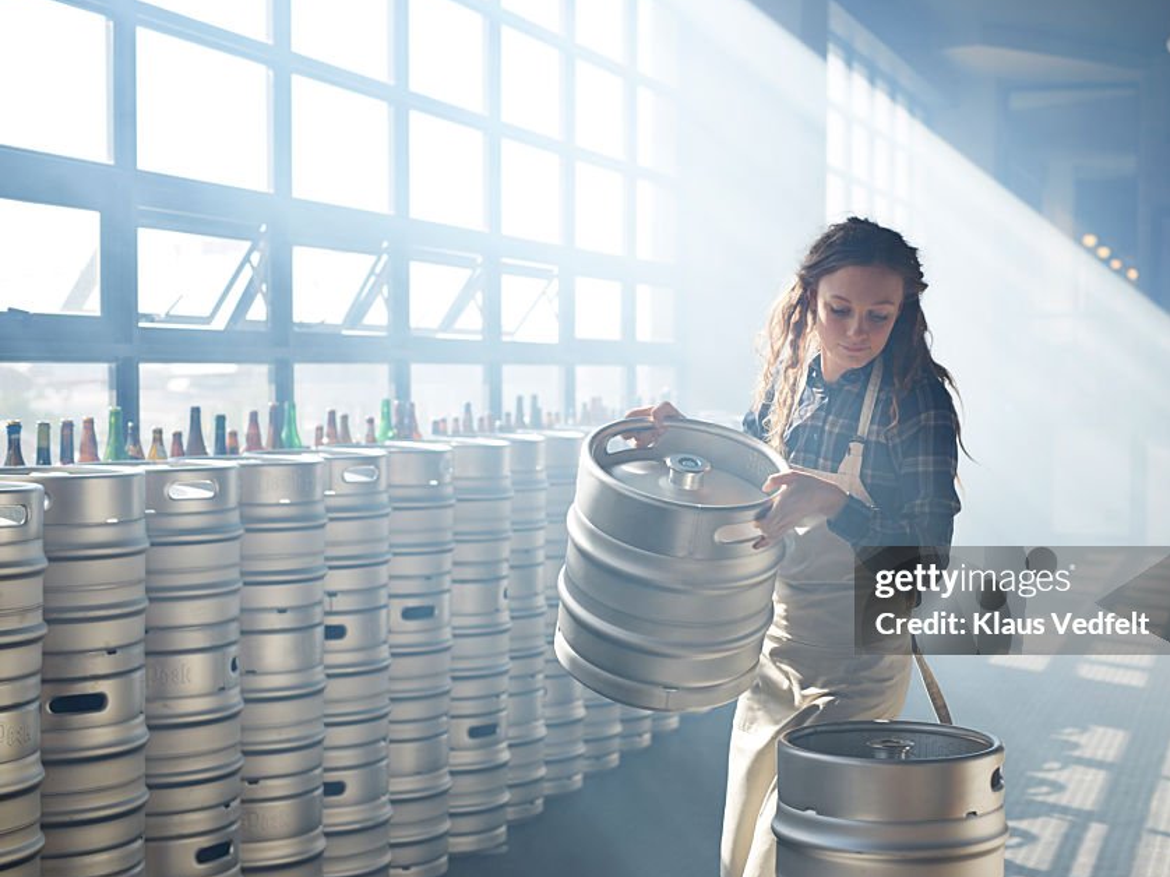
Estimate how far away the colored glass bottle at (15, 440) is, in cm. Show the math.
Opposite edges: (14, 420), (14, 467)
Actual size ≈ 10.1 cm
Size in pixels = 467 - 420 = 47 px
Focal length ≈ 1380 px
Distance from the camera = focal length * actual size / size in pixels = 1380 * 10.1 / 47 = 296.6 cm
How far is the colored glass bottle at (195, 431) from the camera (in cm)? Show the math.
Opposite edges: (191, 406), (198, 456)
Actual size ≈ 13.2 cm
Size in pixels = sqrt((198 - 191)^2 + (456 - 406)^2) = 50 px
Distance from the camera = focal length * actual size / size in pixels = 1380 * 13.2 / 50 = 364.3 cm
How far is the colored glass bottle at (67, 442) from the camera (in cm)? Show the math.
Opposite edges: (67, 419), (67, 465)
Actual size ≈ 10.4 cm
Size in pixels = 465 - 419 = 46 px
Distance from the camera = focal length * actual size / size in pixels = 1380 * 10.4 / 46 = 312.0 cm
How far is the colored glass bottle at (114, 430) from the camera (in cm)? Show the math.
Opposite edges: (114, 405), (115, 461)
Actual size ≈ 13.5 cm
Size in pixels = sqrt((115 - 114)^2 + (461 - 405)^2) = 56 px
Distance from the camera = focal length * actual size / size in pixels = 1380 * 13.5 / 56 = 332.7 cm
